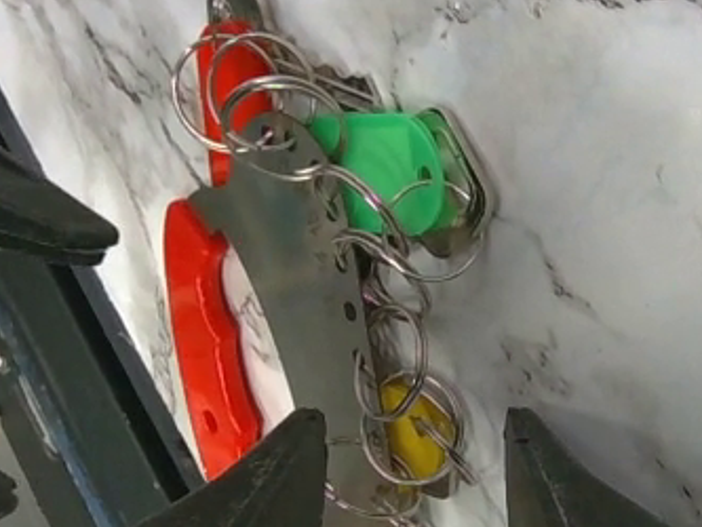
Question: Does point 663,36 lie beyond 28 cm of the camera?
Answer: No

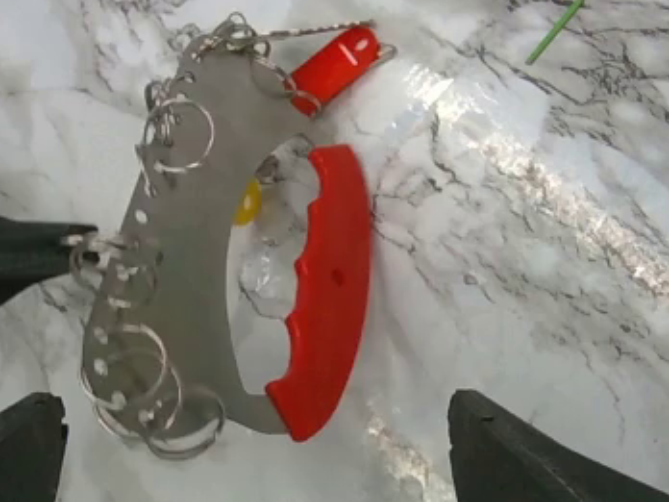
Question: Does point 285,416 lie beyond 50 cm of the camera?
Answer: No

